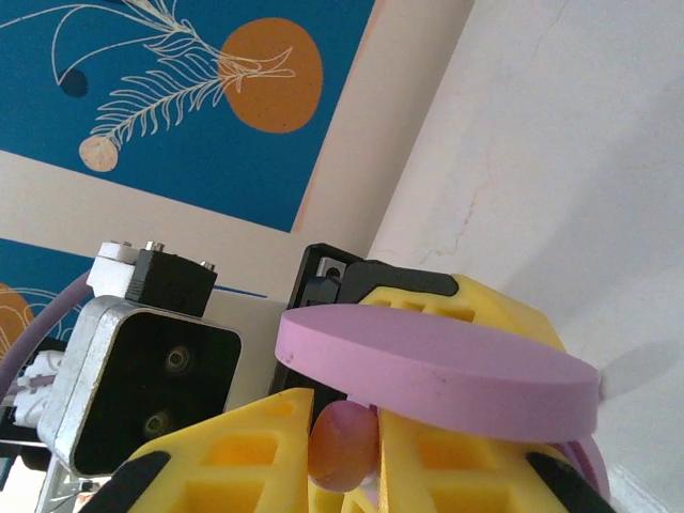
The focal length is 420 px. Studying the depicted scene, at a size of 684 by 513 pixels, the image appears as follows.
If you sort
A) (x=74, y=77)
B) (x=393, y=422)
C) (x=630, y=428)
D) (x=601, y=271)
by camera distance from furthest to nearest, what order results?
(x=74, y=77) > (x=601, y=271) > (x=630, y=428) > (x=393, y=422)

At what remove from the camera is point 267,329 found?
0.156 m

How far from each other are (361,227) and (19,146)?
0.521 m

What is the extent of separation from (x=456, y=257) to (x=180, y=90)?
44.9cm

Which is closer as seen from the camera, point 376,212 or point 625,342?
point 625,342

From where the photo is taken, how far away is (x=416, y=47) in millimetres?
682

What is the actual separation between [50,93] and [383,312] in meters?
0.648

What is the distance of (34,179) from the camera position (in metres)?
0.578

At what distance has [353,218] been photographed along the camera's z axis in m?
0.751

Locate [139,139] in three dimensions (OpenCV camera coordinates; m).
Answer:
(-0.289, -0.169, 0.601)

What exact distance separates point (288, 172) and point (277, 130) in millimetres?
68

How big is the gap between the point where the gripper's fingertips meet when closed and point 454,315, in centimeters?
3.7

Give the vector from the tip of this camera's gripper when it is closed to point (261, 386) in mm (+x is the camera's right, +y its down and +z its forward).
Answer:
(-30, 14, 60)

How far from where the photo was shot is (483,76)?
1.853 feet

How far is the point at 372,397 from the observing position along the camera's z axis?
6.0 centimetres

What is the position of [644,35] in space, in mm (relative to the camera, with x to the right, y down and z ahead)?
(273, -197, 372)

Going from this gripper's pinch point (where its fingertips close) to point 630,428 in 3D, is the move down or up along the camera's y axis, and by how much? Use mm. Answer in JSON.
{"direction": "down", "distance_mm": 93}

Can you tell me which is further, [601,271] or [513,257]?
[513,257]

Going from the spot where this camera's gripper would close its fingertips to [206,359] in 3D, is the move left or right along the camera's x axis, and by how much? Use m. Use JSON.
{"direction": "left", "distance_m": 0.039}

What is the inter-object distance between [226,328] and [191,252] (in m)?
0.596

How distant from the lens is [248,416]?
7.5cm

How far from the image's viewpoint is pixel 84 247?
0.629m

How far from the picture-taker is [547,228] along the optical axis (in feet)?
1.359

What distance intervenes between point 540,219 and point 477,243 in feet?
0.284

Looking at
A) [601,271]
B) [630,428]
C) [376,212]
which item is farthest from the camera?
[376,212]

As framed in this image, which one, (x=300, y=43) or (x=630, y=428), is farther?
(x=300, y=43)

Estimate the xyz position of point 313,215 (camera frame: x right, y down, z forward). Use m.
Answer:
(-0.045, -0.071, 0.725)
